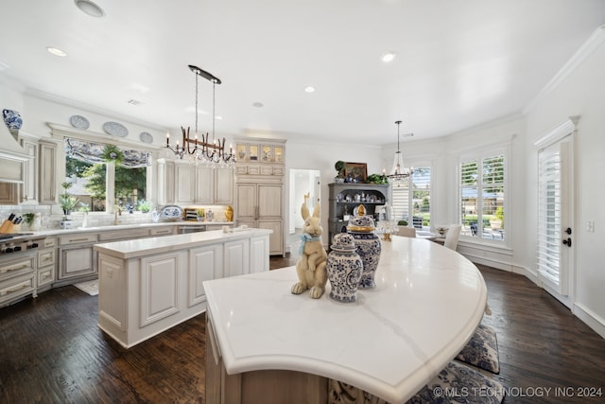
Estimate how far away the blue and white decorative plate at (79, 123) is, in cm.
402.3
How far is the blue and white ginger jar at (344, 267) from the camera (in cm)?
93.5
